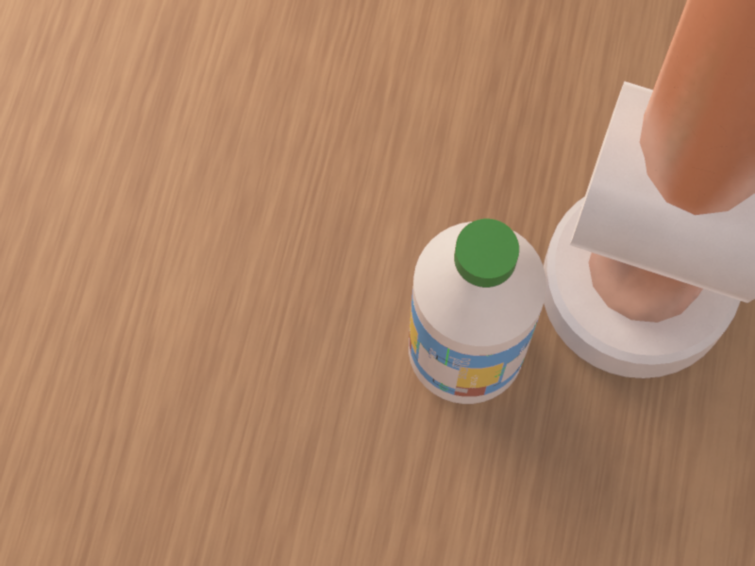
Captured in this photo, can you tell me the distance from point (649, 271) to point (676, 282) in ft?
0.095

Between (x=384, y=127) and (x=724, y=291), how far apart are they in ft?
0.846

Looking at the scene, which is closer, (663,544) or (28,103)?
(663,544)

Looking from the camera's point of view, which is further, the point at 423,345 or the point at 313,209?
the point at 313,209

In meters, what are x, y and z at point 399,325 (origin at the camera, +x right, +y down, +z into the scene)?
(0.013, 0.025, 0.814)

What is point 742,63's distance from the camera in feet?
1.846

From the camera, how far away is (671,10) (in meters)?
0.884

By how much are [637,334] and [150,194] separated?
0.296 metres

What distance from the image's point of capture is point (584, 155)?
2.790ft

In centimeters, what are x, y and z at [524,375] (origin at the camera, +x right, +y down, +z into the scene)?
(8.3, 5.3, 80.4)

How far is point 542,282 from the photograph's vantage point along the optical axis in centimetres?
70.2

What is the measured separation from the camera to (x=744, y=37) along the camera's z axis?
1.809ft

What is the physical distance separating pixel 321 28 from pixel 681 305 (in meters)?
0.286

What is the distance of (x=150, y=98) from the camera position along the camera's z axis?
86.2 centimetres

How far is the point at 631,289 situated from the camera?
0.742m

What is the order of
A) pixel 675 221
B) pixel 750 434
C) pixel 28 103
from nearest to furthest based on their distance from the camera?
1. pixel 675 221
2. pixel 750 434
3. pixel 28 103

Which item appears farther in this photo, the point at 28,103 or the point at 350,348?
the point at 28,103

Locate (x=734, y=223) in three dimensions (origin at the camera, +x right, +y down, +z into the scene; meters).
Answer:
(0.163, -0.027, 0.647)

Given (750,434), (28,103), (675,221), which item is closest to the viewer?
(675,221)

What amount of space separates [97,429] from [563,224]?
0.286 meters

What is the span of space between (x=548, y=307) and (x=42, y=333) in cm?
28.9

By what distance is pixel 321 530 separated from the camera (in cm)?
77.4

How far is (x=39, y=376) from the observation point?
803 millimetres
